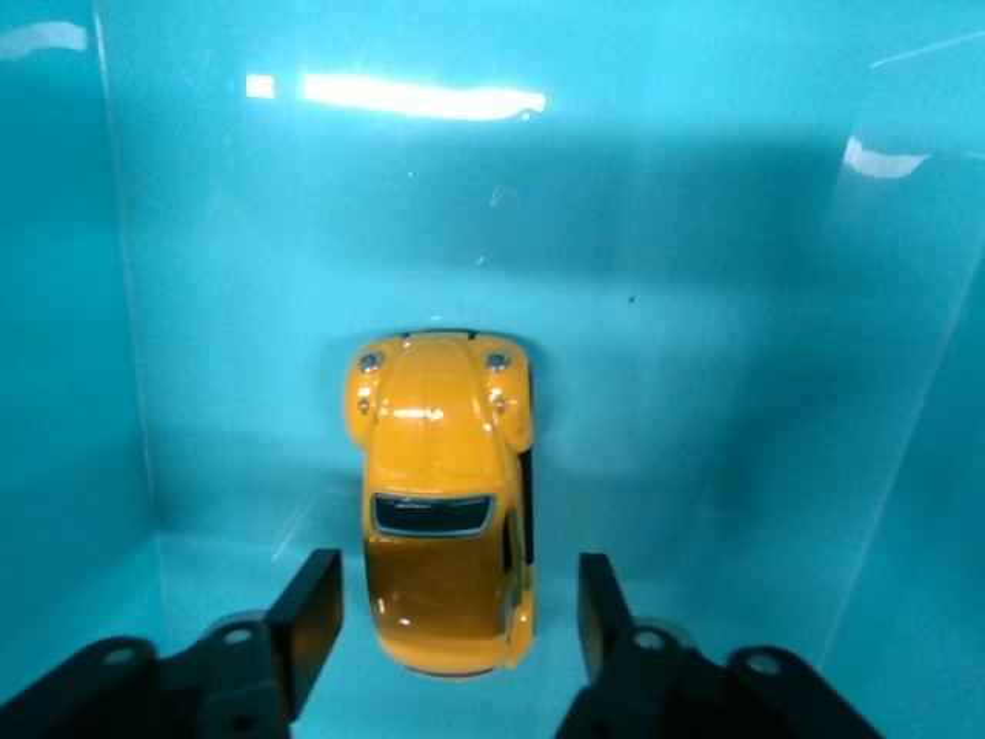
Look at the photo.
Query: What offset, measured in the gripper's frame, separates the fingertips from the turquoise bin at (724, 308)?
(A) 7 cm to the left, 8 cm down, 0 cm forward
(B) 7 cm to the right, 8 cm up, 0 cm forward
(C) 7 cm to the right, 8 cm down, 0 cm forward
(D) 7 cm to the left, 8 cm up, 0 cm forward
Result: (B) 7 cm to the right, 8 cm up, 0 cm forward
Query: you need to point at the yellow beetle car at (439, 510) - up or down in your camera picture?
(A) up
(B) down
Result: (A) up
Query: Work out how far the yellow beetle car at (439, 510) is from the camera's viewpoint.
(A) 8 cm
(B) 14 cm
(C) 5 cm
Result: (B) 14 cm
